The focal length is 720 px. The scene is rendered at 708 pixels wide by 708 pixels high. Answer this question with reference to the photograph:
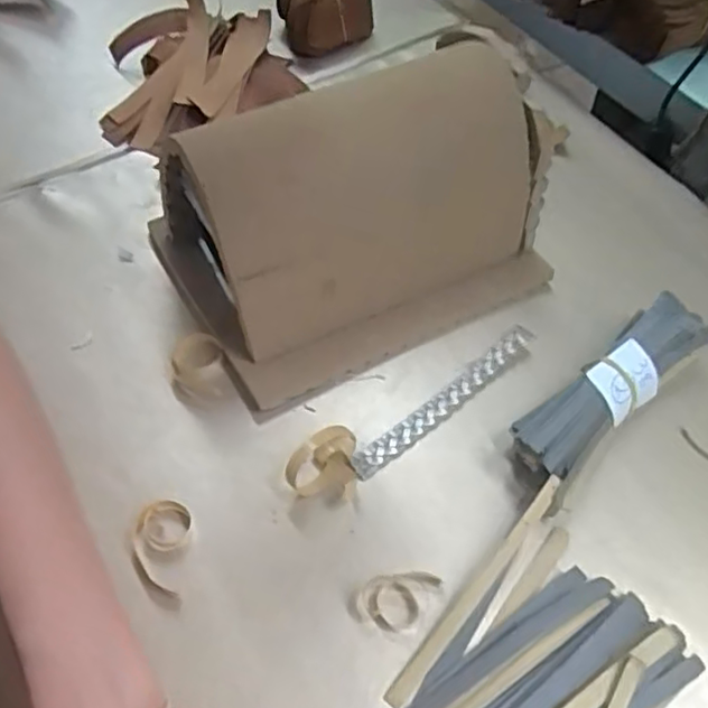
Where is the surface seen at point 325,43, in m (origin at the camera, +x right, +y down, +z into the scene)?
(-0.024, -0.252, 0.593)

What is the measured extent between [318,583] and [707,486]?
21.6 centimetres

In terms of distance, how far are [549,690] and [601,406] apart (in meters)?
0.145

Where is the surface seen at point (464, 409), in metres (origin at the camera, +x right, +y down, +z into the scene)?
(0.062, 0.032, 0.410)

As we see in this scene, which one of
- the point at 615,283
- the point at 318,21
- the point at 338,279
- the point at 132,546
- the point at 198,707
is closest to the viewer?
the point at 198,707

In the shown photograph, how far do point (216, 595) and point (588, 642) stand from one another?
0.176 meters

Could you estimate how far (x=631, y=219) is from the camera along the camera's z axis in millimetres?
515

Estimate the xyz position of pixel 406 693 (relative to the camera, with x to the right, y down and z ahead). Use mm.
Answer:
(23, 155, 323)

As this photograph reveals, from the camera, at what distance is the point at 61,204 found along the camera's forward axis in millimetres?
484

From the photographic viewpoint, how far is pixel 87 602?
283 millimetres

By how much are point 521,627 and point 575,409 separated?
4.46 inches

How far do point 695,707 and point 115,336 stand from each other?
1.160 ft

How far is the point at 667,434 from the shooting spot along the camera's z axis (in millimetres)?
409

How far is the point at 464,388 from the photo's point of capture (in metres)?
0.418

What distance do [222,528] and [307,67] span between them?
386 millimetres

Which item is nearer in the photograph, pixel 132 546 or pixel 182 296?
pixel 132 546

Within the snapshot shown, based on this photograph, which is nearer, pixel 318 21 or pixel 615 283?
pixel 615 283

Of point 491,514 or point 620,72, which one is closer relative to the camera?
point 491,514

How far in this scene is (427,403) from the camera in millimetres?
409

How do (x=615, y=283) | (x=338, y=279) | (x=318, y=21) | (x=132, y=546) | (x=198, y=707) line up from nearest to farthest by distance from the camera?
1. (x=198, y=707)
2. (x=132, y=546)
3. (x=338, y=279)
4. (x=615, y=283)
5. (x=318, y=21)

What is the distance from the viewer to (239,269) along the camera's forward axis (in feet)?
1.203

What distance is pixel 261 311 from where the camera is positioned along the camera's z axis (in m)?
0.385

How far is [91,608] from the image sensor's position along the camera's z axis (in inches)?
11.12
